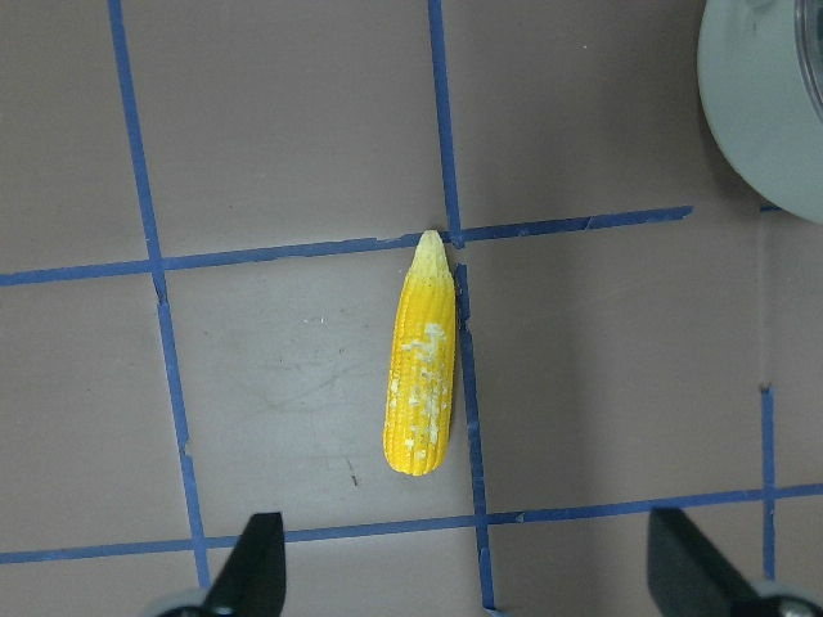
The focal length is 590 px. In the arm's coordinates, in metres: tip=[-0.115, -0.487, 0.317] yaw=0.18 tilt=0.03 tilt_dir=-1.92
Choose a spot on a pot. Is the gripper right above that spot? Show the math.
Pot: pixel (770, 102)
Spot straight below the gripper: (438, 336)
Offset right in the picture ≈ 0.200 m
Offset up in the picture ≈ 0.155 m
Picture right, in the arm's axes = (cos(yaw), sin(yaw)) = (cos(0.18), sin(0.18)) = (0.984, 0.179)
Picture up, in the arm's axes = (-sin(yaw), cos(yaw)) = (-0.179, 0.984)
Move = offset right * picture right + offset up * picture up = 0.200 * (0.984, 0.179) + 0.155 * (-0.179, 0.984) = (0.169, 0.188) m
Target = tip + move = (-0.115, -0.487) + (0.169, 0.188) = (0.054, -0.299) m
Distance to move = sqrt(0.169^2 + 0.188^2) = 0.253 m
Lined up (within 0.02 m)? 0.253 >= 0.02, so no
